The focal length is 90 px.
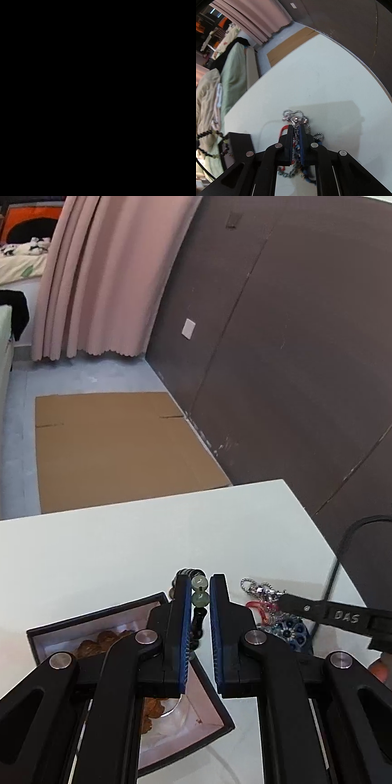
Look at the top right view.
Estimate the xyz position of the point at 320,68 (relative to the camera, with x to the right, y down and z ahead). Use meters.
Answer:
(0.047, -0.052, 0.154)

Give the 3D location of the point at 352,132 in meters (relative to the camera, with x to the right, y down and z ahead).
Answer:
(0.078, 0.044, 0.099)

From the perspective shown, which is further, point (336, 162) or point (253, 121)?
point (253, 121)

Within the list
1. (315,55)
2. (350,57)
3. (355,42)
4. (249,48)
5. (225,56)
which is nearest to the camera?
(350,57)

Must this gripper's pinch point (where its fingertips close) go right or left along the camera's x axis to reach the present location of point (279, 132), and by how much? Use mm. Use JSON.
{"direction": "left", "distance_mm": 29}

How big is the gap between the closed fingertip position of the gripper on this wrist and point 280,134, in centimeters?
4.1

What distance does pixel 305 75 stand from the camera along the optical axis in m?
0.166

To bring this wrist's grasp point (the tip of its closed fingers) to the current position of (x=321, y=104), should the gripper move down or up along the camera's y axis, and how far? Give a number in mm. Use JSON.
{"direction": "up", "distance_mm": 34}

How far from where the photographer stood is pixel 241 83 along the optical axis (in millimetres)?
566

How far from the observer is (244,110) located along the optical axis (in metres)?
0.233

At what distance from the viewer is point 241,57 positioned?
2.478 ft

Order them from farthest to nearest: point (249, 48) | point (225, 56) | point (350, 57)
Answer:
point (249, 48) > point (225, 56) > point (350, 57)

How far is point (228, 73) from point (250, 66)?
35.7 cm

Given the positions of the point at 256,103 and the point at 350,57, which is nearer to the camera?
the point at 350,57

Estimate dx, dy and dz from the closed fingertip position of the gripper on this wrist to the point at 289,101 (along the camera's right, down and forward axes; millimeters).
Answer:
(-10, -38, 40)

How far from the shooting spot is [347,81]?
12.3cm

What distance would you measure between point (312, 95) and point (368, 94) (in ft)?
0.292

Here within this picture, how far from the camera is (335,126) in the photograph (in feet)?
0.374

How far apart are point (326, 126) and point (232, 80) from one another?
60.2cm

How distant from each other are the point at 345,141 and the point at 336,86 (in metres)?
0.081

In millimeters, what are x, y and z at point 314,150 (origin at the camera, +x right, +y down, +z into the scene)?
(18, 45, 70)

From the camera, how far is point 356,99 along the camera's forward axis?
0.358 feet

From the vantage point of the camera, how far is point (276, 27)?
1165mm

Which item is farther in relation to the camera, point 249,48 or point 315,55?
point 249,48

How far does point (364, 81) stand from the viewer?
0.355ft

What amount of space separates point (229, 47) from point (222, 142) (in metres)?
1.173

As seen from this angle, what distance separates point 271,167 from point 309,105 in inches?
4.27
